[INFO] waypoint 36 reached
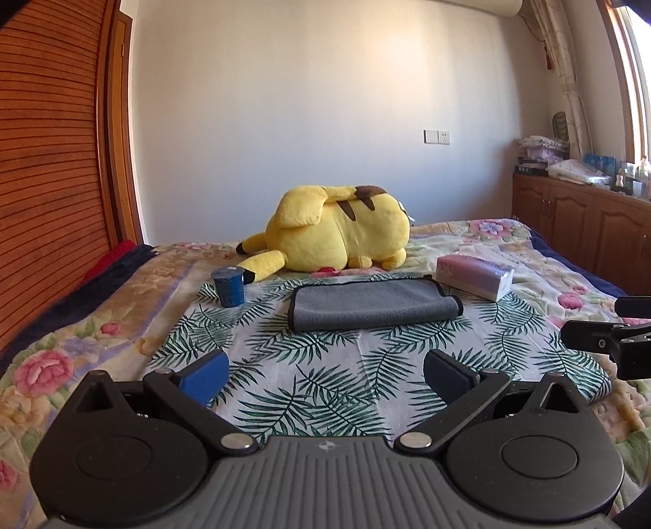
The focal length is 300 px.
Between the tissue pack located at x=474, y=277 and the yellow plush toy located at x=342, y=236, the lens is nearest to the tissue pack.
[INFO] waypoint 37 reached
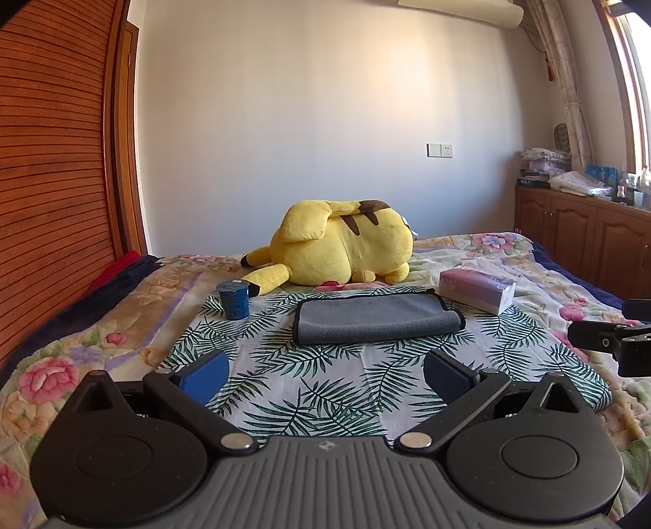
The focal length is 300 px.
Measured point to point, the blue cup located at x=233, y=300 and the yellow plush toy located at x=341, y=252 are 0.326 metres apart.
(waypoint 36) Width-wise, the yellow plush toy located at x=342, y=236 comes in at 0.218 metres.
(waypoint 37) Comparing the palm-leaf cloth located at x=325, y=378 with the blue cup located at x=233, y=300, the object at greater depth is the blue cup.
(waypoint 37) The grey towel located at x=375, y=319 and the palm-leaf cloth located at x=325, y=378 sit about 0.176 metres from each other.
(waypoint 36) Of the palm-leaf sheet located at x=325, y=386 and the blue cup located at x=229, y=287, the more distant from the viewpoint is the blue cup.
